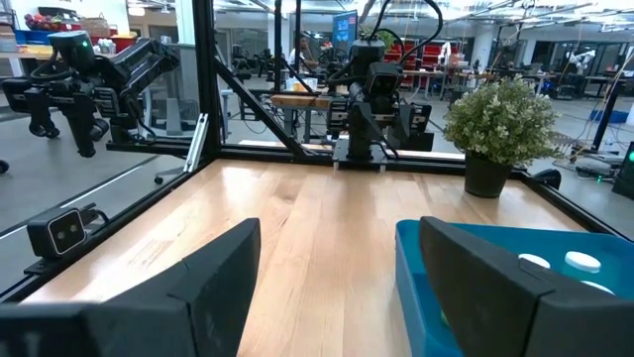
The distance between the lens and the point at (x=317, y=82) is 84 inches.
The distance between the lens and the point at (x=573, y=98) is 151 inches.
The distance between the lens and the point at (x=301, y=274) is 15 inches.
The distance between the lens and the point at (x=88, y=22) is 129 inches.
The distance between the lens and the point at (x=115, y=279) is 14 inches.
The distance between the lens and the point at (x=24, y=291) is 13 inches.
